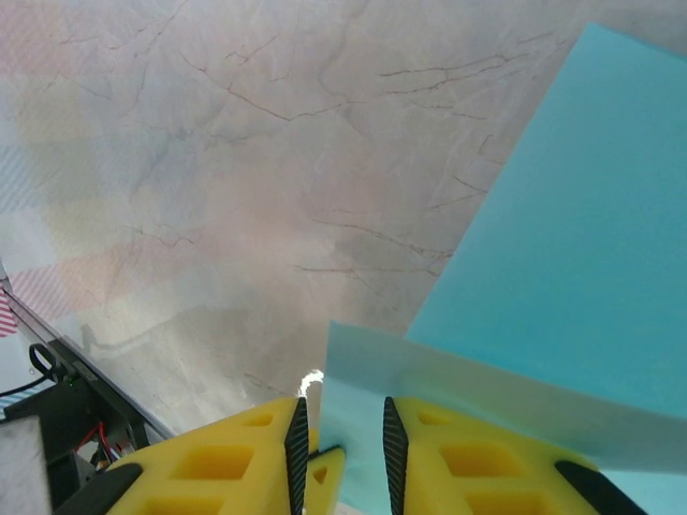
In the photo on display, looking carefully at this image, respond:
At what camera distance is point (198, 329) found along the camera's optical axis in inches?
8.52

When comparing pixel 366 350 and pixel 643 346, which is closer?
pixel 643 346

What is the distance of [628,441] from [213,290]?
0.160m

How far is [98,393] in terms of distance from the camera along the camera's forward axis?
365mm

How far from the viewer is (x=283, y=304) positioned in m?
0.161

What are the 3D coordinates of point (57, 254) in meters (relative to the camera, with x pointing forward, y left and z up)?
(0.350, 0.235, 0.004)

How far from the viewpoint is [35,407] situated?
13.91 inches

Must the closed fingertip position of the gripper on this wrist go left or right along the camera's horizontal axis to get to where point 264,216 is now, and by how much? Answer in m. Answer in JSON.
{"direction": "left", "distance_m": 0.028}

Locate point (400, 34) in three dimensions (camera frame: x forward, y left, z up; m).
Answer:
(0.098, -0.015, 0.052)

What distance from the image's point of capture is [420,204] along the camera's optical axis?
0.108 metres

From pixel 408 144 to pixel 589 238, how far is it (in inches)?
1.82

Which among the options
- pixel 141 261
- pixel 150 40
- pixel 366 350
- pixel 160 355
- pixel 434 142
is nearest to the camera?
pixel 434 142

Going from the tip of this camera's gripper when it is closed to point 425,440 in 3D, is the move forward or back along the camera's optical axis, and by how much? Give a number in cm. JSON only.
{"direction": "back", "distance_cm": 2.5}

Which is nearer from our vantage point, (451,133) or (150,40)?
(451,133)

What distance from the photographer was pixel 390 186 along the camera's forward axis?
4.43 inches

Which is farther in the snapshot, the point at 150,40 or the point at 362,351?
the point at 150,40

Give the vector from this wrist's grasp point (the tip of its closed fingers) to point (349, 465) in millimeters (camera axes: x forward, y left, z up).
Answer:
(58, -2, -39)

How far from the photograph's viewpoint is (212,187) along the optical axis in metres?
0.168

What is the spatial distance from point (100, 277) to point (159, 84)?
0.578ft

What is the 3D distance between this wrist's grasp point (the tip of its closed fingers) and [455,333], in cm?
3.8

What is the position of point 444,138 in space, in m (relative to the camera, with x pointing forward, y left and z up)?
(0.098, -0.025, 0.028)

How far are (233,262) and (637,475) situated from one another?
0.144 m

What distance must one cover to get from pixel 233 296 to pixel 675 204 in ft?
0.505

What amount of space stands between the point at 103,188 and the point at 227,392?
0.137 meters

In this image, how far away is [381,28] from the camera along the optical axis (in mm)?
100

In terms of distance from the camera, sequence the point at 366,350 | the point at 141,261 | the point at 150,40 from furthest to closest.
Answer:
the point at 141,261 → the point at 150,40 → the point at 366,350

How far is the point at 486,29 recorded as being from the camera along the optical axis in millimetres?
85
